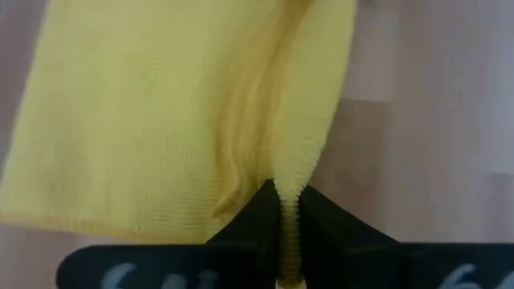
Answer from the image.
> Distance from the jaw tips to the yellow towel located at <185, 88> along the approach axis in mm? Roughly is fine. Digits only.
18
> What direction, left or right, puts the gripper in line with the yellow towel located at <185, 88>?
left
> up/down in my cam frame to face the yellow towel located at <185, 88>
up
